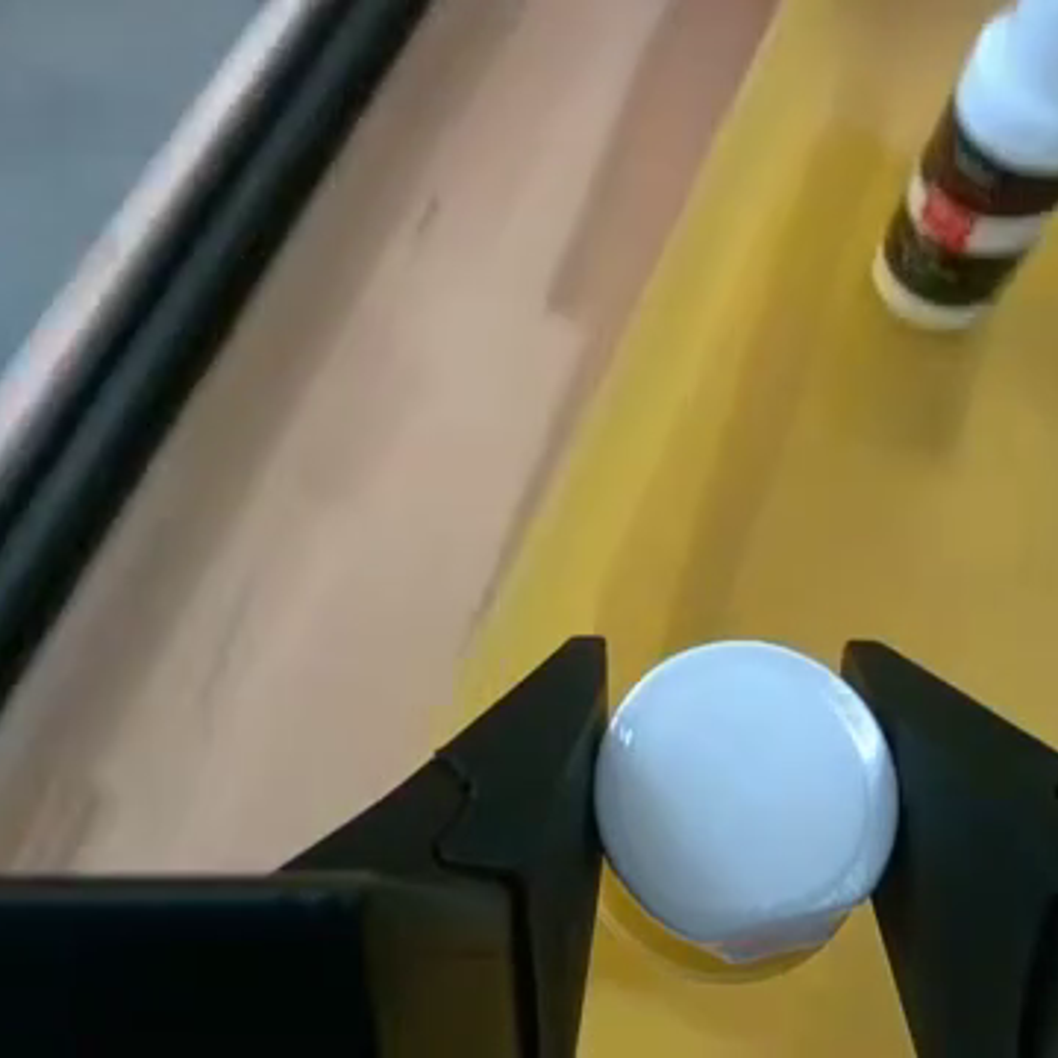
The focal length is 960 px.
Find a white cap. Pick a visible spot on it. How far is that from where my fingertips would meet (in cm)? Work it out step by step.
Where the fingertips would meet: pixel (735, 705), depth ≈ 11.0 cm
White cap: pixel (742, 768), depth ≈ 8.4 cm
Forward = object depth - fingertip depth = 8.4 - 11.0 = -2.6 cm
Right of the fingertips ≈ -0.2 cm
Down from the fingertips ≈ 0.1 cm
Total distance = √(forward² + right² + down²) = √((-2.6)² + (-0.2)² + 0.1²) = 2.6 cm
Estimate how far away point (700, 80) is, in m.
0.281
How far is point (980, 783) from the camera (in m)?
0.071
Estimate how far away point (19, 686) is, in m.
0.207
